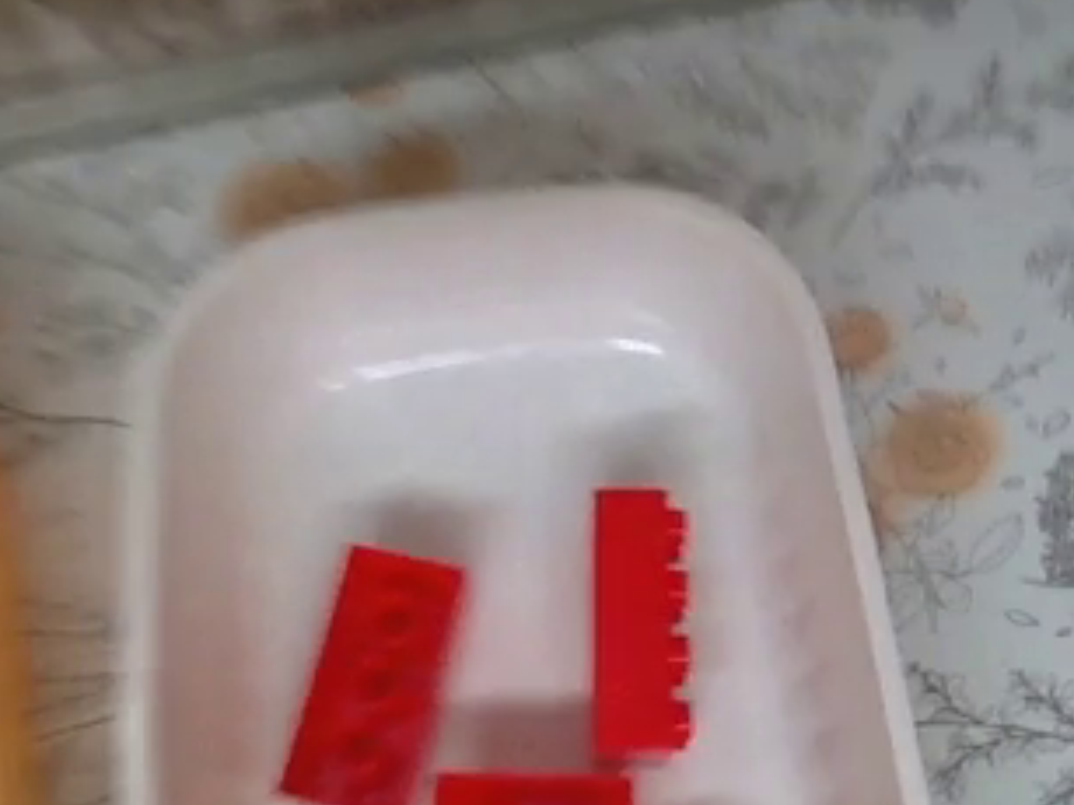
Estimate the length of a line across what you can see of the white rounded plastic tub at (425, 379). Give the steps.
True span ≈ 16.4 cm
Edge pixels: (134, 708), (907, 708)
Span in pixels = 907 - 134 = 773 px
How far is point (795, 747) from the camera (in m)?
0.338
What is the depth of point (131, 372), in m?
0.400
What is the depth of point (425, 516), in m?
0.372
